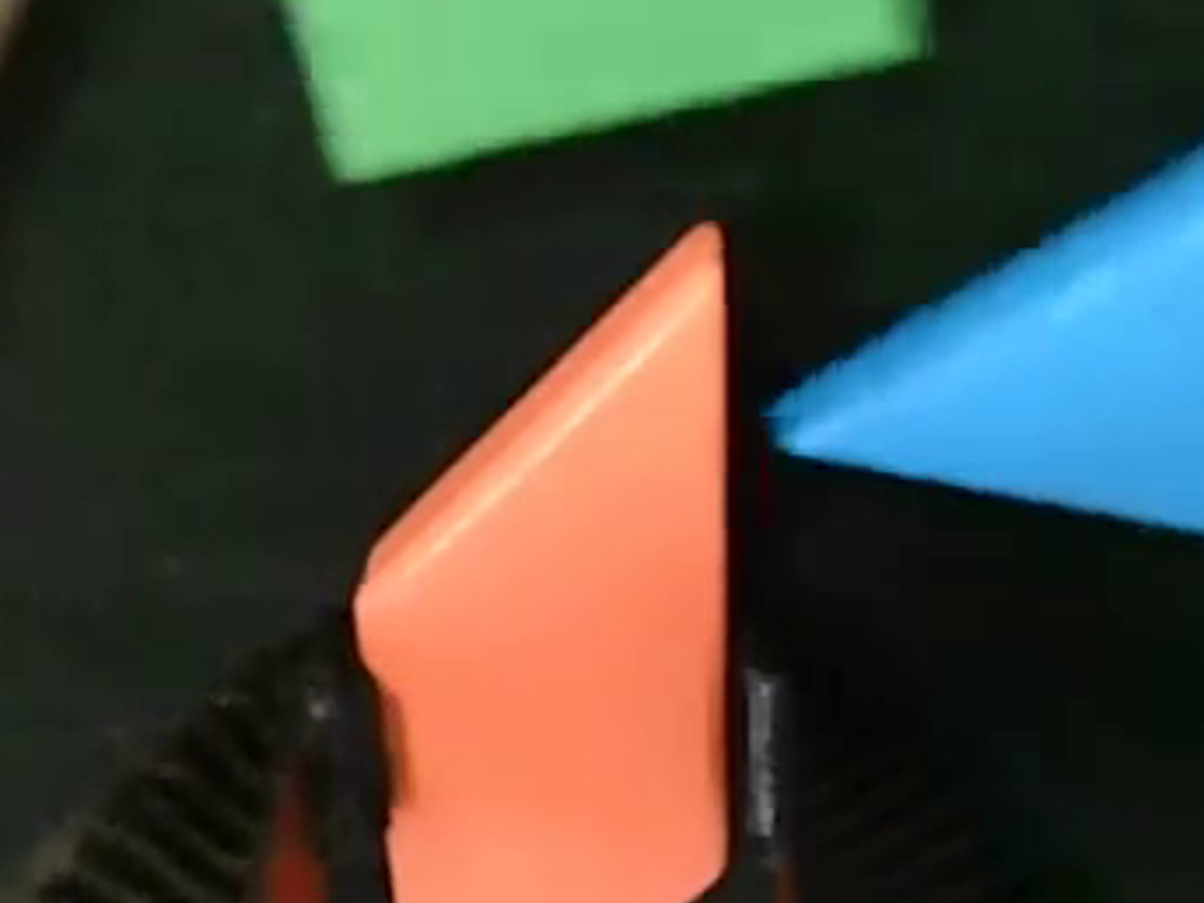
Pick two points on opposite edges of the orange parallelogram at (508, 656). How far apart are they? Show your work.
Physical span ≈ 2.6 cm
Opposite edges: (365, 656), (722, 656)
Apparent span = 722 - 365 = 357 px
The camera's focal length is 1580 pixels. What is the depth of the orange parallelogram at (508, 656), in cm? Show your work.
Distance = focal length · physical span / apparent span = 1580 · 2.6 / 357 = 11.5 cm
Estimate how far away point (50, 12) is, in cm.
10.2
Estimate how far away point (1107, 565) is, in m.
0.12
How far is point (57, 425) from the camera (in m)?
0.11
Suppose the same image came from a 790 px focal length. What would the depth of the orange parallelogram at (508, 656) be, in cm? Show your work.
Distance = focal length · physical span / apparent span = 790 · 2.6 / 357 = 5.8 cm
